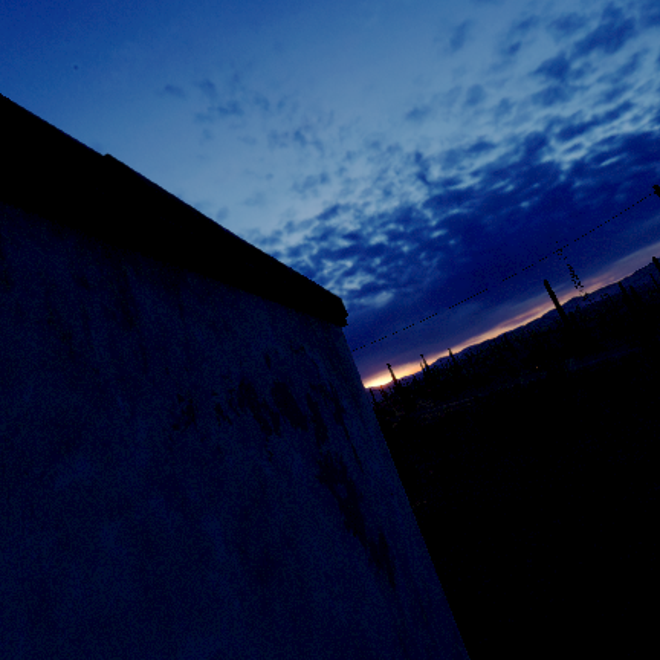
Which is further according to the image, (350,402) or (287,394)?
(350,402)

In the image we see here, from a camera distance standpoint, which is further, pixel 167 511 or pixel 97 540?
pixel 167 511

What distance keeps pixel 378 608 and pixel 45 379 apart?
2095mm

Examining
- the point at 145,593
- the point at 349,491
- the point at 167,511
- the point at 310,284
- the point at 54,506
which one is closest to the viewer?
the point at 54,506

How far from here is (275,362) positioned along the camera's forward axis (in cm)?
255

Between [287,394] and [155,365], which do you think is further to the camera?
[287,394]

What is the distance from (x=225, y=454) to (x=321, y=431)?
112 centimetres

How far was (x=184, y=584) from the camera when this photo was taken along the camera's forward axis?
1322 millimetres

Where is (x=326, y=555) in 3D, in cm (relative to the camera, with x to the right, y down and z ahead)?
(-2, 96, 222)

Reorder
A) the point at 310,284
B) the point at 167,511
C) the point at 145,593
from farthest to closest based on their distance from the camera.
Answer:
the point at 310,284, the point at 167,511, the point at 145,593

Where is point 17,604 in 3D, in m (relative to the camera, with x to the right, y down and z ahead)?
(-0.54, 0.47, 0.91)

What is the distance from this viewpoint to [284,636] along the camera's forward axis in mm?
1676

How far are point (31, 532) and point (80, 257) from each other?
74 centimetres

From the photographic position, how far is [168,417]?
152 centimetres

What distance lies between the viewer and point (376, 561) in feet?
9.27

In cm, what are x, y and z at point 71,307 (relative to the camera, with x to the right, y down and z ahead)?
(-68, -6, 129)

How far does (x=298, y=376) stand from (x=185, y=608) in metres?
1.58

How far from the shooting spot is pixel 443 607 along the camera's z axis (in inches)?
153

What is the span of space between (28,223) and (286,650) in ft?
4.86

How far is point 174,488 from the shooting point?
142 centimetres

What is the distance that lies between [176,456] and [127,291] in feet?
1.74

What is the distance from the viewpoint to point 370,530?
9.64ft

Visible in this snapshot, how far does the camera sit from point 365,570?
8.56 feet
